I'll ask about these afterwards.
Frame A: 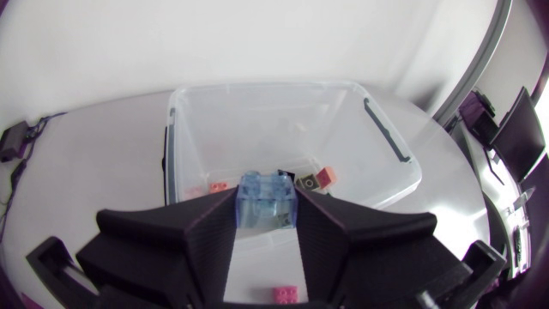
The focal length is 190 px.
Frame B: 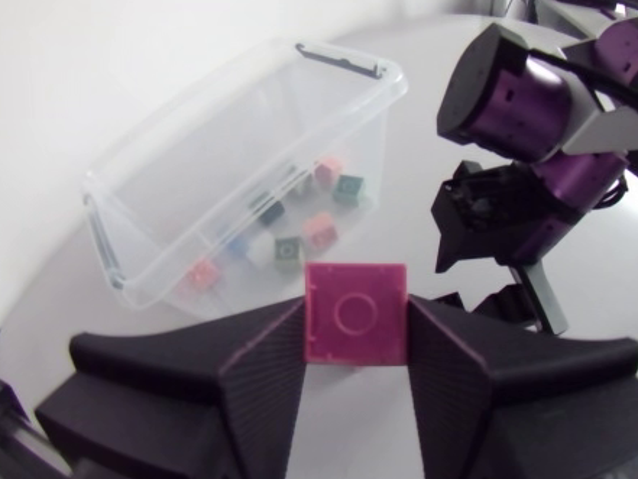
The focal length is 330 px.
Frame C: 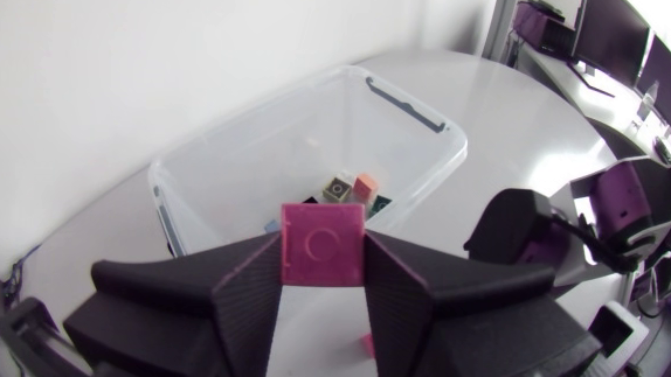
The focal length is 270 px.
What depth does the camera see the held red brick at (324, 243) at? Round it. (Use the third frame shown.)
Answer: Its depth is about 10 cm.
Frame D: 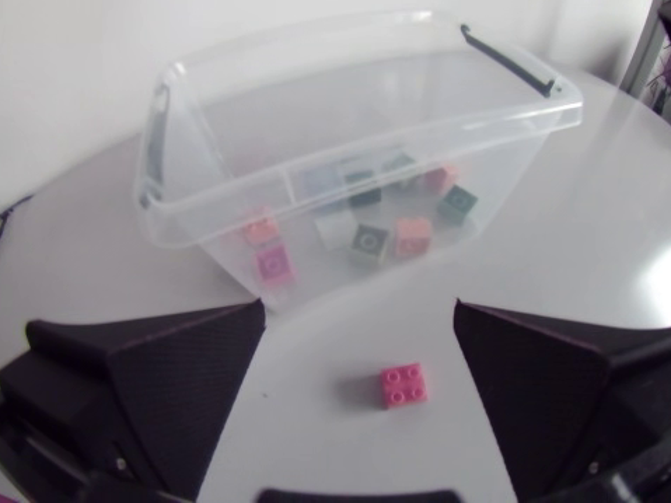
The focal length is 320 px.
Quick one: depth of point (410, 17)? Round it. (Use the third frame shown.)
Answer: Looks like 70 cm.
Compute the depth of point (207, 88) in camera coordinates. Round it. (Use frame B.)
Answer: It's about 31 cm away.
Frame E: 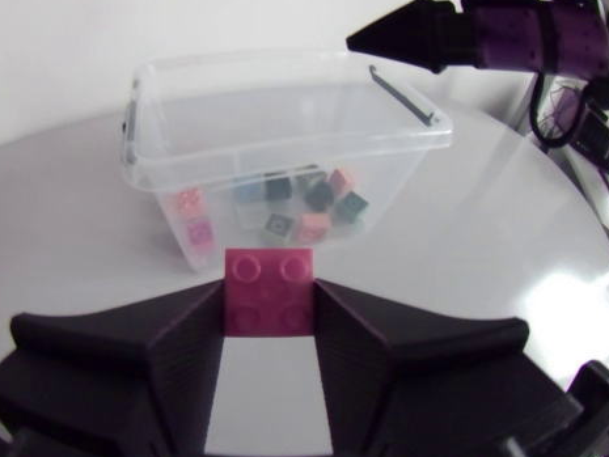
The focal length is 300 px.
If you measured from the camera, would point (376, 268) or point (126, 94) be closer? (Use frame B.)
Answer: Point (376, 268) sits closer.
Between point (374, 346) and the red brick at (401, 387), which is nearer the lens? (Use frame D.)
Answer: It's the red brick at (401, 387).
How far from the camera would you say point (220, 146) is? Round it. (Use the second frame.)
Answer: Close to 35 cm.
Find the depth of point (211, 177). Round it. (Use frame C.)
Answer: Roughly 27 cm.
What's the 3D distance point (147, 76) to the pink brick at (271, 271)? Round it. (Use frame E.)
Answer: roughly 26 cm
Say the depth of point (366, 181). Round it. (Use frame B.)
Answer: Approximately 33 cm.
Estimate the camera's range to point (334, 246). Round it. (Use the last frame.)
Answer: Somewhere near 36 cm.
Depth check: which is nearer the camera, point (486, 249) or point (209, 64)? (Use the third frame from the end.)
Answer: Point (486, 249) is closer to the camera.
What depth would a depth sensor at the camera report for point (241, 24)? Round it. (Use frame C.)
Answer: Somewhere near 40 cm.
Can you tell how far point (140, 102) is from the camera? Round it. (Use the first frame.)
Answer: 42 cm.
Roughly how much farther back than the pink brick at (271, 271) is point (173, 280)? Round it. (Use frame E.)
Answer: Just about 19 cm.
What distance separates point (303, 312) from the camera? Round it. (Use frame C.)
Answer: 31 cm.
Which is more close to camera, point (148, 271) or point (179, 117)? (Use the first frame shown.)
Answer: Point (148, 271) is in front.
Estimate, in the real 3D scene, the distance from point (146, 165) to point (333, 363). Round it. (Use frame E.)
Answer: Roughly 15 cm.
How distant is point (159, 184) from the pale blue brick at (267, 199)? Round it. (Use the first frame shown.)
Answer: 29 cm or so.
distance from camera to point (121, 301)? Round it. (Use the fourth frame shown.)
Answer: Approximately 29 cm.
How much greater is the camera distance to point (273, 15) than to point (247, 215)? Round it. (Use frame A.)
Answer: Point (273, 15) sits 29 cm further back.
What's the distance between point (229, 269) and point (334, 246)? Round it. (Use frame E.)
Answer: That's roughly 27 cm.
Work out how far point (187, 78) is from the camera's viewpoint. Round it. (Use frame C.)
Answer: Around 41 cm.
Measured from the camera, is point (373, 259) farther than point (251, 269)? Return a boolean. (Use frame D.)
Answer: True
